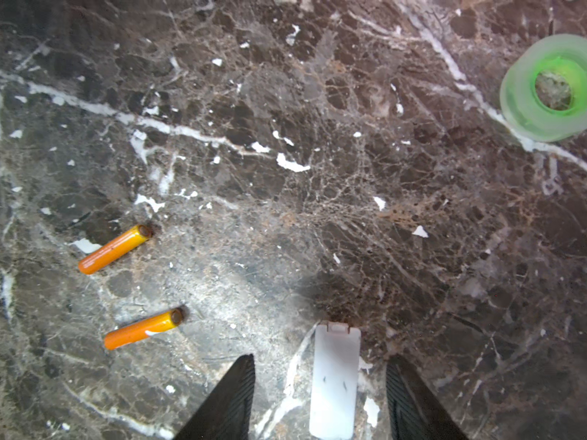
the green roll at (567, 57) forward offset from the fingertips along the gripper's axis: 3.8 inches
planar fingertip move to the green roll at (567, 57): Right: 5.4 inches; up: 4.1 inches
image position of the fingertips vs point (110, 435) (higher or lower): Higher
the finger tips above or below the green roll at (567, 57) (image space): Below
